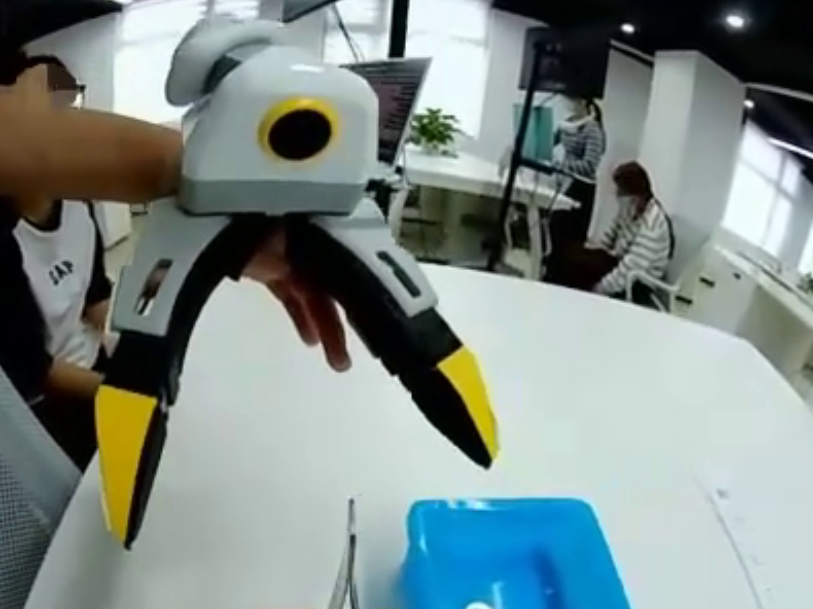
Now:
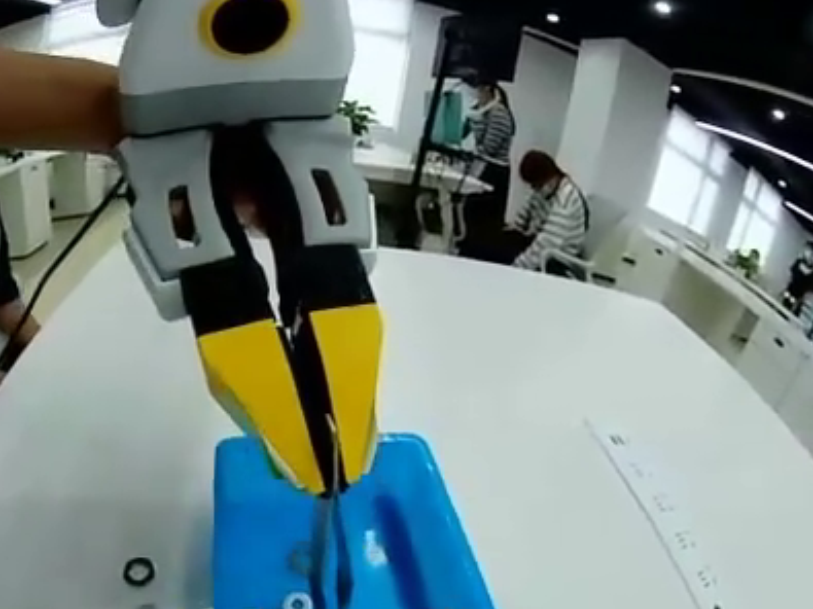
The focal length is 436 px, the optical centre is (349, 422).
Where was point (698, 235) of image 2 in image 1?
[772, 256]
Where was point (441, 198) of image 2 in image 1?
[529, 214]
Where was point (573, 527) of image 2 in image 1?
[688, 582]
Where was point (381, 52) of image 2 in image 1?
[461, 58]
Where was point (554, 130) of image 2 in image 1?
[632, 144]
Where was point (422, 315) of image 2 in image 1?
[548, 355]
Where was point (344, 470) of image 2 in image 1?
moved
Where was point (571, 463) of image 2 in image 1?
[686, 518]
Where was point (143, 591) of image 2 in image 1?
out of view
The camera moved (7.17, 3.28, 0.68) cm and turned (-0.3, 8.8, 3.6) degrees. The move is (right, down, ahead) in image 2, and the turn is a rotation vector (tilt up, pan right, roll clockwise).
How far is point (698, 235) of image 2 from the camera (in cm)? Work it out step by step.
Same point in image 1: (772, 256)
Lens distortion: too large to triangulate
Depth by eye ≈ 382.8 cm
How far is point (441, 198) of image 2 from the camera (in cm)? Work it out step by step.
Same point in image 1: (529, 214)
Lens distortion: too large to triangulate
Depth by eye ≈ 202.7 cm
